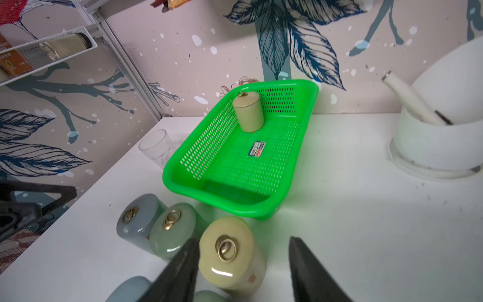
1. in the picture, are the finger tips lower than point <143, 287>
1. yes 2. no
2
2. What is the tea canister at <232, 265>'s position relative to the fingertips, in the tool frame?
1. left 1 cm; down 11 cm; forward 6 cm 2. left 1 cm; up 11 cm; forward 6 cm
1
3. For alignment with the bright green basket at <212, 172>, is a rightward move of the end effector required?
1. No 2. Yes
1
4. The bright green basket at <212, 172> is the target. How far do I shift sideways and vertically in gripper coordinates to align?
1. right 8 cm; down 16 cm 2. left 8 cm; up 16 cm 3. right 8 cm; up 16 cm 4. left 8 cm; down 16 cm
4
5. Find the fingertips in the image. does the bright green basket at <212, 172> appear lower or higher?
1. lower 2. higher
2
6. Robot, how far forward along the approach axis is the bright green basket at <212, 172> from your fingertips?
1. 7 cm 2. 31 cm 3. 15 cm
2
